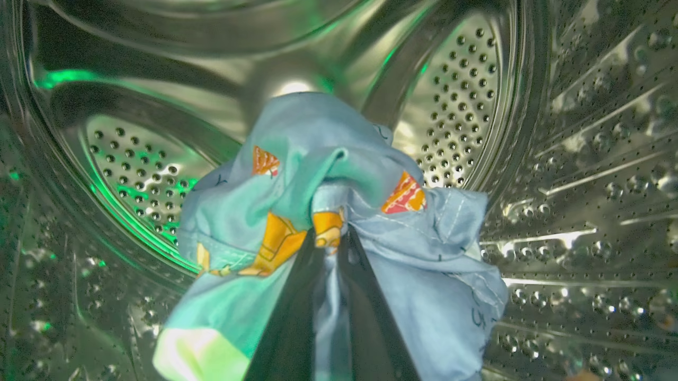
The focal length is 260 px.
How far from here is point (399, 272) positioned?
0.094m

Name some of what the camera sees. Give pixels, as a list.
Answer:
- clothes (318, 137)

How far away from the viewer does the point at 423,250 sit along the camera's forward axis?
0.328ft
